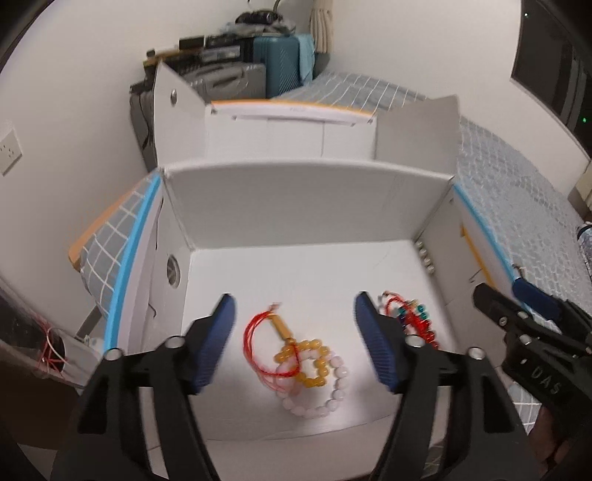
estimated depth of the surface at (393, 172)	8.5 inches.
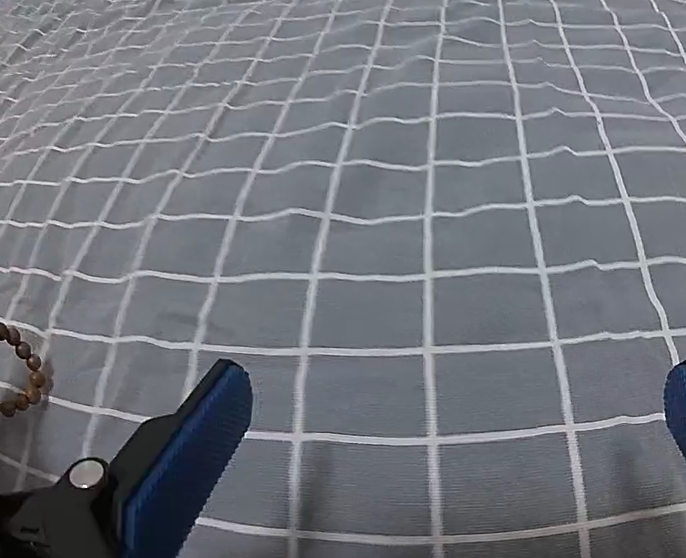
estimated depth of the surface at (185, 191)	10.9 inches.
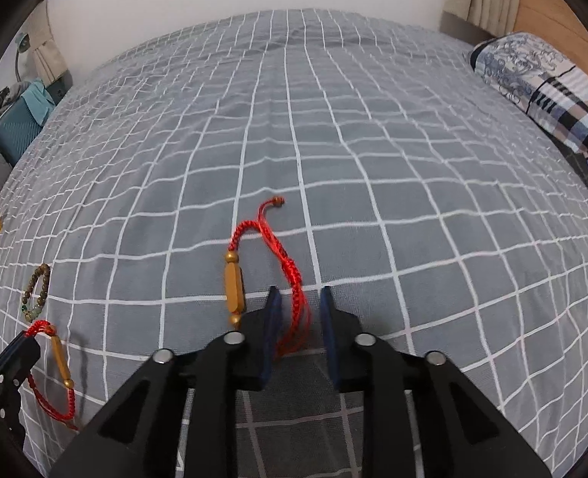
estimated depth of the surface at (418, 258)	5.3 inches.
